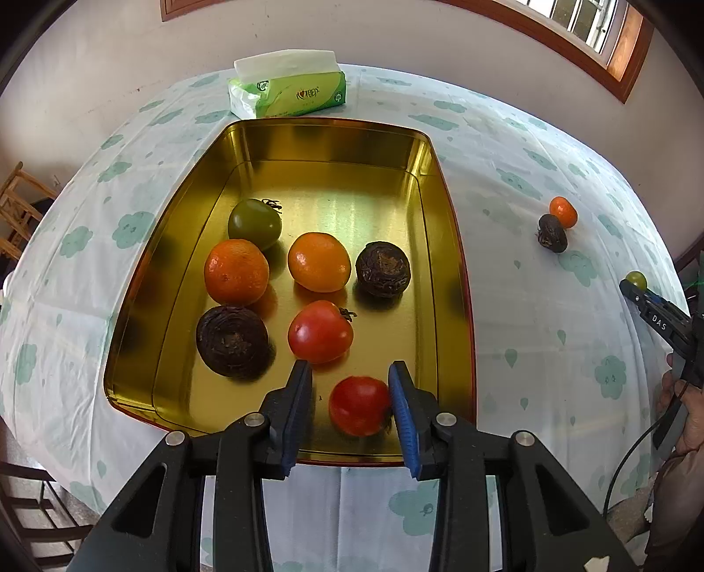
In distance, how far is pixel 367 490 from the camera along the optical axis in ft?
0.397

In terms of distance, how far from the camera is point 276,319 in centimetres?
16.2

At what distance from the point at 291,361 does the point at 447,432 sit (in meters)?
0.103

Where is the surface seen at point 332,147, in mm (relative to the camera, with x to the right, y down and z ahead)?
(-16, -136, 217)

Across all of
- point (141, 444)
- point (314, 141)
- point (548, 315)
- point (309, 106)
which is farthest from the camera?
point (309, 106)

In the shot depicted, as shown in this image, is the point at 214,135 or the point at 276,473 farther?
the point at 214,135

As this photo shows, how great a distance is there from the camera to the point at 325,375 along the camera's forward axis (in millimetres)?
149

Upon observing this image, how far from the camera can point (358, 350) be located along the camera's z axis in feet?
0.517

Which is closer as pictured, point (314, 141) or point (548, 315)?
point (548, 315)

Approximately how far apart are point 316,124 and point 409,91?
0.298 metres

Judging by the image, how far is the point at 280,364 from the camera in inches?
5.90

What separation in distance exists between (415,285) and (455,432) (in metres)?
0.122

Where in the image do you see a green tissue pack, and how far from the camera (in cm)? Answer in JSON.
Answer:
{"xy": [287, 89], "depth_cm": 23.8}

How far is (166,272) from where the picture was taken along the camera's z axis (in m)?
0.144

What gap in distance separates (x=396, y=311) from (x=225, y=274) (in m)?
0.105

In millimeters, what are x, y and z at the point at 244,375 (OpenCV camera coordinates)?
(-57, 41, 135)

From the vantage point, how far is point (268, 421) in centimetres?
7.5

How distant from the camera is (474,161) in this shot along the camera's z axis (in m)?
0.266
